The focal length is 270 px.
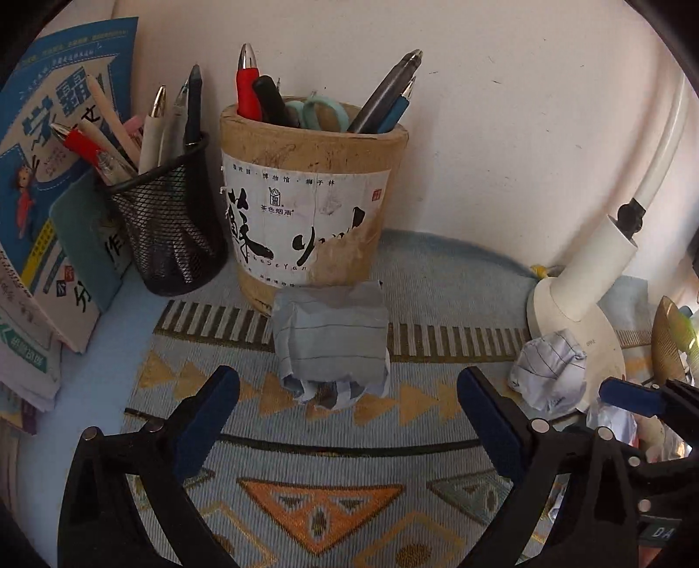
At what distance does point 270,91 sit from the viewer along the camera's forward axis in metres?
0.088

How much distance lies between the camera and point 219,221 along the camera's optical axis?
19.0cm

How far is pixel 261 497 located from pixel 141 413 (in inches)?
3.38

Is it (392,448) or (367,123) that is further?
(392,448)

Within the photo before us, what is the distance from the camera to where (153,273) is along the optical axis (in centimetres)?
16.3

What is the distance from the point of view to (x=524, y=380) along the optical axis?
0.480 feet

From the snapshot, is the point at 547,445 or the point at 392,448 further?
the point at 392,448

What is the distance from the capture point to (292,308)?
11.9cm

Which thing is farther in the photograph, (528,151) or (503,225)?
(503,225)

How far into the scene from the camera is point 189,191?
14.3cm

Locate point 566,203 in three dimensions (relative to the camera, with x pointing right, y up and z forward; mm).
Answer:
(219, 88, 189)

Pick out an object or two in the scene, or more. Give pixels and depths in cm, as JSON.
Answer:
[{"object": "cardboard pen tube", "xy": [315, 197], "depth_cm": 10.6}, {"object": "patterned cloth", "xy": [306, 463], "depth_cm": 11.7}]

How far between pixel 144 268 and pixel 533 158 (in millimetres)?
324

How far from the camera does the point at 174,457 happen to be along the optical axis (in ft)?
0.171

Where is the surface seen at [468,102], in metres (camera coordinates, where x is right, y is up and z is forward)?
(0.087, 0.135, 0.142)

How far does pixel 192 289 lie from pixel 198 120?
122mm

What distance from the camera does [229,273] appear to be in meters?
0.192

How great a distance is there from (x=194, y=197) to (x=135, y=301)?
0.095 metres
